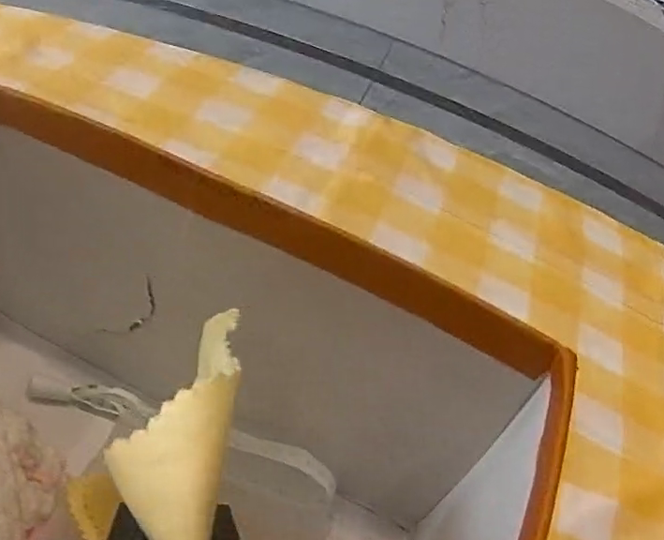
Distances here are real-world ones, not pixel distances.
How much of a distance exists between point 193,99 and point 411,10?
1215mm

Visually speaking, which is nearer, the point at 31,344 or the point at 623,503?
the point at 31,344

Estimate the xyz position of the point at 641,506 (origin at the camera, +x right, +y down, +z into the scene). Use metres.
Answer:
(0.149, 0.103, 0.293)

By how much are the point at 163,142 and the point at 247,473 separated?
0.692ft

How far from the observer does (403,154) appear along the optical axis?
0.434m

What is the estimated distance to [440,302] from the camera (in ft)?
0.605

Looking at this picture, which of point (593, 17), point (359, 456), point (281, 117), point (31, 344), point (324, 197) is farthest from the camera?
point (593, 17)

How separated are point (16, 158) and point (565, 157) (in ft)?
4.390

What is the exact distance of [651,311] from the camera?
0.401 metres

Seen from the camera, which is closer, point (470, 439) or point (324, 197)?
point (470, 439)

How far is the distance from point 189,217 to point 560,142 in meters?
1.364

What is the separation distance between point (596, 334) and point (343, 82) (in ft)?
3.471

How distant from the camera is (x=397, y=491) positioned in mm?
235

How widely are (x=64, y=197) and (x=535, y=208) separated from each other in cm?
31.2

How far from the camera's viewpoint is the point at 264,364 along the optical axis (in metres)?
0.223

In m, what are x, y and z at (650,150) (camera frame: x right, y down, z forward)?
(0.757, -0.291, 1.518)

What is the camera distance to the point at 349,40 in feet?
4.889

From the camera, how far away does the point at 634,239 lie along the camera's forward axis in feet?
1.478

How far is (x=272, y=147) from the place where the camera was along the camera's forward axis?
403 millimetres

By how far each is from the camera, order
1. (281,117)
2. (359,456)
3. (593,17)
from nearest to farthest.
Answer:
(359,456), (281,117), (593,17)

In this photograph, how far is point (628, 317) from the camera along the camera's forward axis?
0.389 metres

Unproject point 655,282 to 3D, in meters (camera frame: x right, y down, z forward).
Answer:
(0.211, 0.003, 0.422)

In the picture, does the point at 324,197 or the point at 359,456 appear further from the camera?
the point at 324,197
